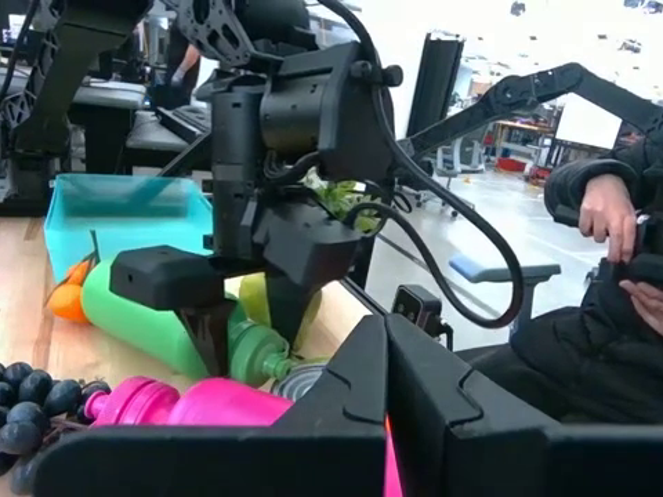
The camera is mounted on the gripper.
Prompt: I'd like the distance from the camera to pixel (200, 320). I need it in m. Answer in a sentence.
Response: Measured from the camera, pixel (200, 320) is 0.312 m away.

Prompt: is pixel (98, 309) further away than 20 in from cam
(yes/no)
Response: No.

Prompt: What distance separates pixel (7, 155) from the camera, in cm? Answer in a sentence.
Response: From the viewpoint of this photo, pixel (7, 155) is 61.4 cm away.

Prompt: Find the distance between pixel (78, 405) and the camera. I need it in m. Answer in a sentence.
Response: The distance between the lens and pixel (78, 405) is 0.272 m.

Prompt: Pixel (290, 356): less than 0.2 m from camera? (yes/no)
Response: No.

